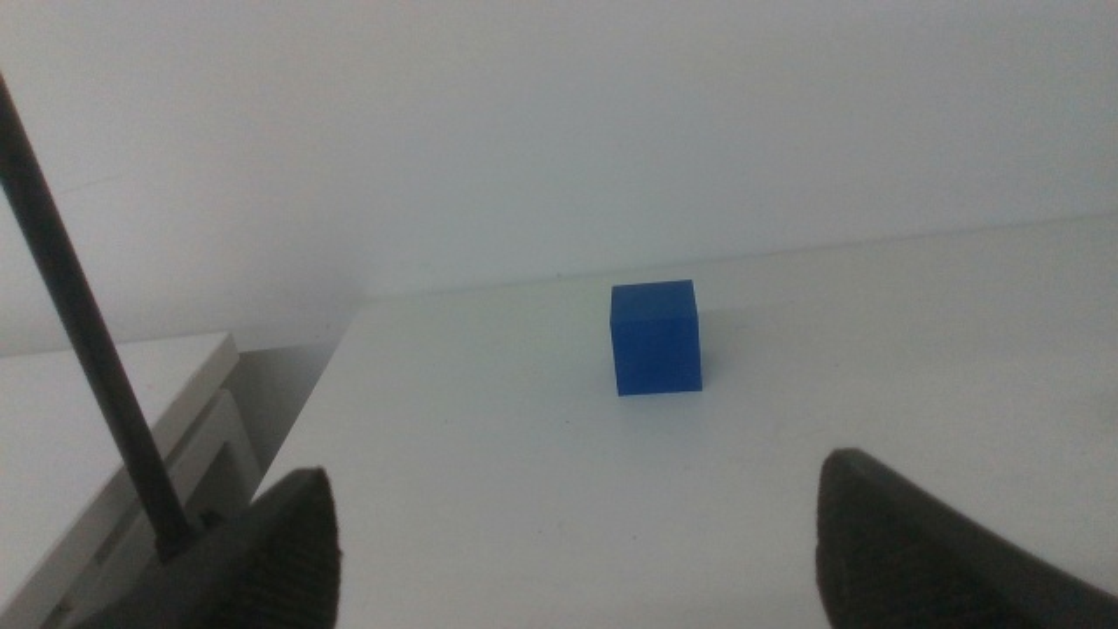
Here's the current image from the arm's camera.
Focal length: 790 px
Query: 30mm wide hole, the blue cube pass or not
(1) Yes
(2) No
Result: 2
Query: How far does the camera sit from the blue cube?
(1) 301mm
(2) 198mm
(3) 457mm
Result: 3
